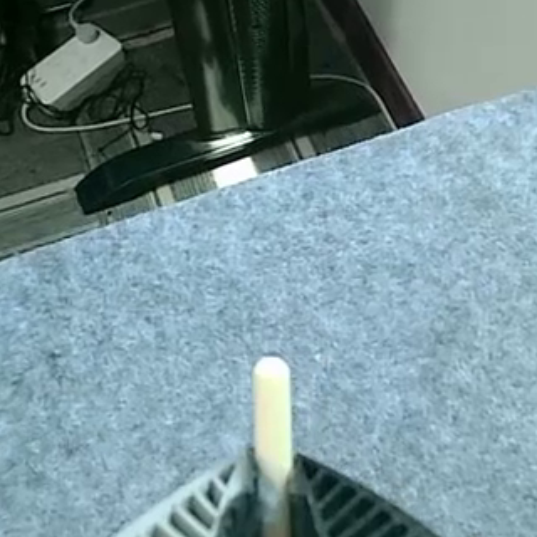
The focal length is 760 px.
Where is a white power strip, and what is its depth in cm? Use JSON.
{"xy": [89, 59], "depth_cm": 120.3}
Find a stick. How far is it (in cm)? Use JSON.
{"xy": [272, 423], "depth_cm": 12.4}
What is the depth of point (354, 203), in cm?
32.6
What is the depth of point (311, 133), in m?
1.173
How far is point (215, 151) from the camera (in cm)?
112.9
